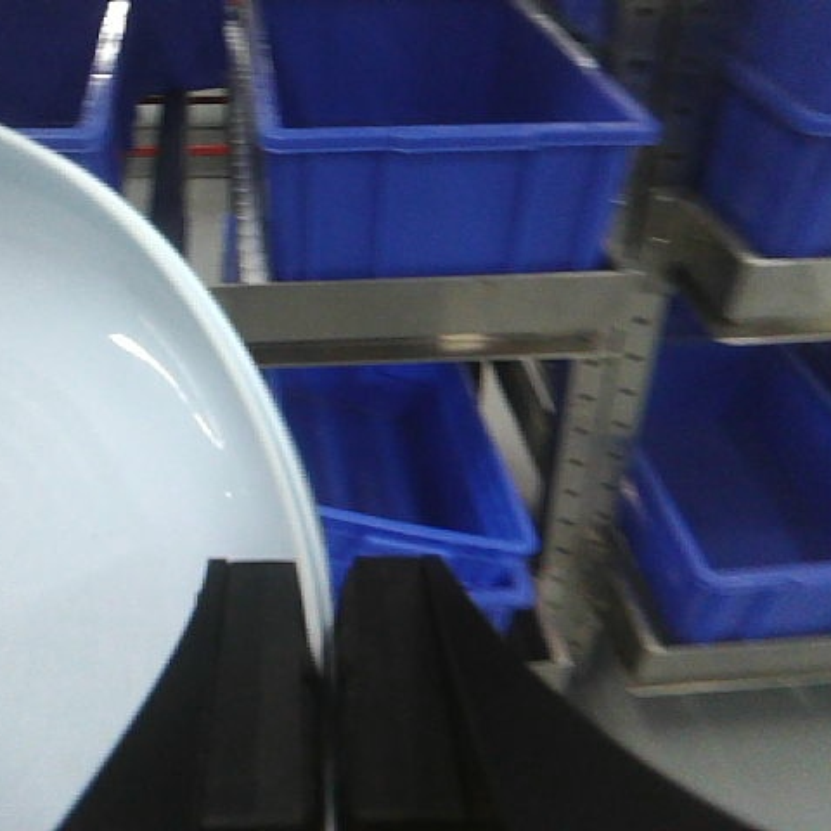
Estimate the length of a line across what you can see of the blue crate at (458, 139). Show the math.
True span ~ 37.8 cm
Opposite edges: (258, 139), (653, 139)
Span in pixels = 653 - 258 = 395 px
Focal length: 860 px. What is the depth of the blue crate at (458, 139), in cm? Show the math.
Depth = focal length * true span / span in pixels = 860 * 37.8 / 395 = 82.3 cm
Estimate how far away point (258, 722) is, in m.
0.084
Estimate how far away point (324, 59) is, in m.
1.321
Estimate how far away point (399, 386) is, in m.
1.547
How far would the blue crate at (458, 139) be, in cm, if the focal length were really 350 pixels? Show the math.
Depth = focal length * true span / span in pixels = 350 * 37.8 / 395 = 33.5 cm
